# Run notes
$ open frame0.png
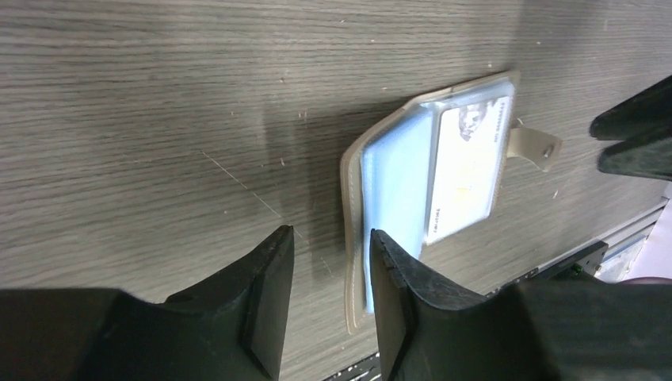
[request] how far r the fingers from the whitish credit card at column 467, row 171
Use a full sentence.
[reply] Right now, the whitish credit card at column 467, row 171 is 4.3 in from the gripper tips.
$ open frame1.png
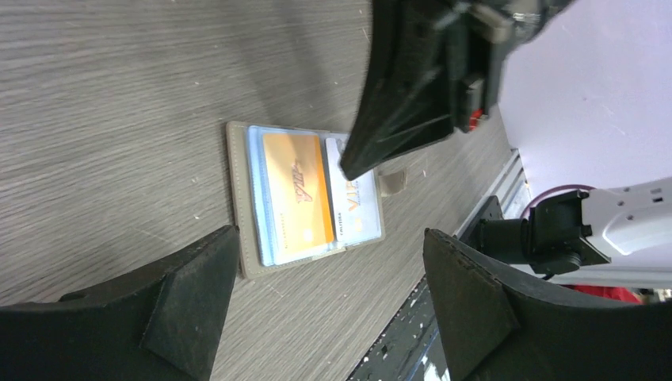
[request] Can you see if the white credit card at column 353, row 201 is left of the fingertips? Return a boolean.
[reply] False
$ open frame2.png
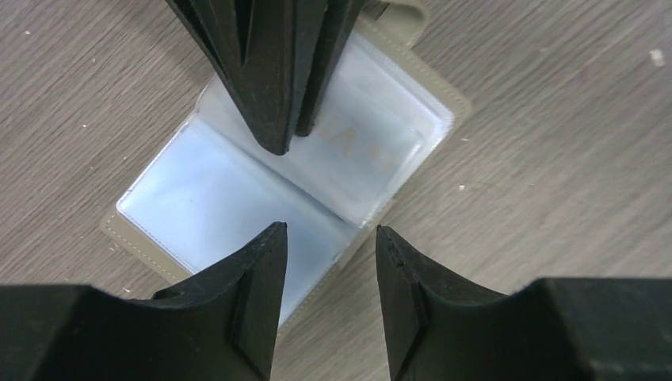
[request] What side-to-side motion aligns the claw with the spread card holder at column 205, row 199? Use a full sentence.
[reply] I need to move sideways to line up with the spread card holder at column 205, row 199, and the move is 2.3 in to the left.
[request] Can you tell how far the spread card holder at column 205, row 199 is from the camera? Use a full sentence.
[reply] In this image, the depth of the spread card holder at column 205, row 199 is roughly 6.3 in.
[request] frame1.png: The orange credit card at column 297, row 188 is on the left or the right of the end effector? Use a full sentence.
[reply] To reach the orange credit card at column 297, row 188, the hand has to go left.
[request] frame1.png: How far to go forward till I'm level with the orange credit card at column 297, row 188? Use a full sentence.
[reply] The remaining forward travel before the fingers are even with the orange credit card at column 297, row 188 is 3.2 in.
